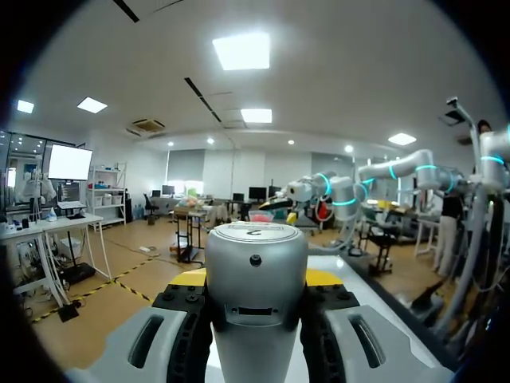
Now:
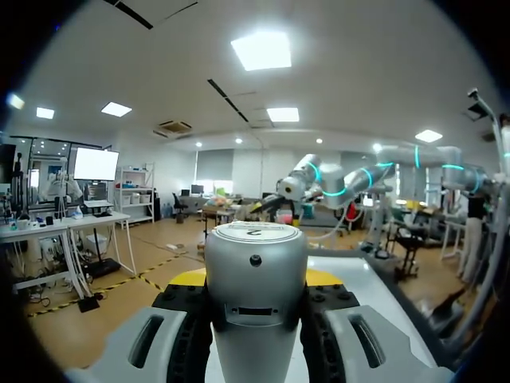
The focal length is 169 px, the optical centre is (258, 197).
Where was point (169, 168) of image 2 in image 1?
[140, 168]
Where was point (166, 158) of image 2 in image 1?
[138, 157]
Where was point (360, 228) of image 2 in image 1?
[332, 227]
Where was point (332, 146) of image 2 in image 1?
[304, 147]
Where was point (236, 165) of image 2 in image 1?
[207, 165]
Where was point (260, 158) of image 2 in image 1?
[232, 158]
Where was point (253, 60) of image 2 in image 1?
[232, 60]
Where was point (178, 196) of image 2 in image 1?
[149, 197]
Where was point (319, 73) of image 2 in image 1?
[296, 75]
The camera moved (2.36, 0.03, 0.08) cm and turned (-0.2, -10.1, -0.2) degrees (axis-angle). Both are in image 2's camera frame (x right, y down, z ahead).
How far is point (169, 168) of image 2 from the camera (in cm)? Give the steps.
Match in image 1: (140, 168)
Lens distortion: too large to triangulate
Depth by eye ~ 509.1 cm
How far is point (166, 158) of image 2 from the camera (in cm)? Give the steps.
Match in image 1: (138, 157)
Lens distortion: too large to triangulate
Depth by eye ~ 491.7 cm
